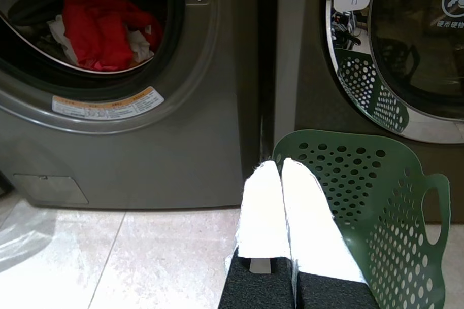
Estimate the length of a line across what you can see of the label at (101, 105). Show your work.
Actual size ~ 24.8 cm
Edges: (53, 111), (164, 99)
Apparent size = sqrt((164 - 53)**2 + (111 - 99)**2) = 112 px
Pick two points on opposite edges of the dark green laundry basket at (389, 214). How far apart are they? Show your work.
Actual size ~ 35.1 cm
Edges: (337, 132), (444, 299)
Apparent size = sqrt((444 - 337)**2 + (299 - 132)**2) = 198 px
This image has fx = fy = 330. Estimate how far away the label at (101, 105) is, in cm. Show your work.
Distance = focal length * actual size / apparent size = 330 * 24.8 / 112 = 73.1 cm
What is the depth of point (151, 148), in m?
0.748
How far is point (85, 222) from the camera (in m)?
0.914
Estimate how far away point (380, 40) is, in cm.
52.7
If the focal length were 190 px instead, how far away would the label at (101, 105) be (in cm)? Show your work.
Distance = focal length * actual size / apparent size = 190 * 24.8 / 112 = 42.1 cm
